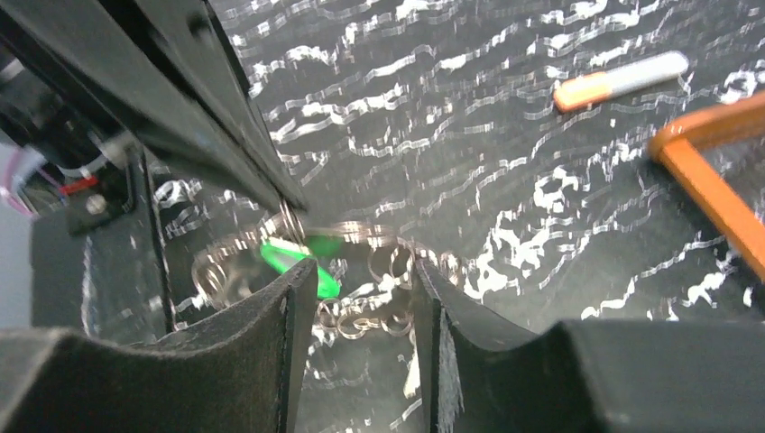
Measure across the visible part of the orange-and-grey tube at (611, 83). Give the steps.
Actual span ≈ 12.3 cm
Opposite edges: (554, 100), (687, 61)
Span in pixels = √((687 − 554)² + (100 − 61)²) = 139 px
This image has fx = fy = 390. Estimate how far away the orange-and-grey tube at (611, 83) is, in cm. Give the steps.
Depth = focal length × actual span ÷ span in pixels = 390 × 12.3 ÷ 139 = 34.5 cm
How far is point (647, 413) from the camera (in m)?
0.029
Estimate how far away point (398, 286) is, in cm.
30.1
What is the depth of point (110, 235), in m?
0.385
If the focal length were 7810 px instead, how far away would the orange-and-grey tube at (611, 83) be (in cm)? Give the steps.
Depth = focal length × actual span ÷ span in pixels = 7810 × 12.3 ÷ 139 = 691.1 cm
